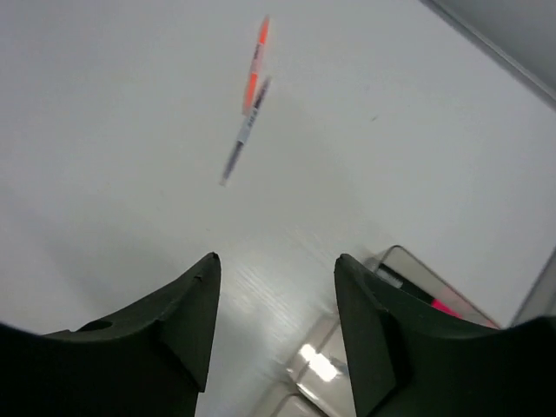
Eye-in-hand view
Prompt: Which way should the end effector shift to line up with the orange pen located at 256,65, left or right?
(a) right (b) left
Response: b

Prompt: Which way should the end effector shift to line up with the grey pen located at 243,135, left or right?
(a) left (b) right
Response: a

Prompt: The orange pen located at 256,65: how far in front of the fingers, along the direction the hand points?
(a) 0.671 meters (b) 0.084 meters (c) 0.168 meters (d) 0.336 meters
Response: d

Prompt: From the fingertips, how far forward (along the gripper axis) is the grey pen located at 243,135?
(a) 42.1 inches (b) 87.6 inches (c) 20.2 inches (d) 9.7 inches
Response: d

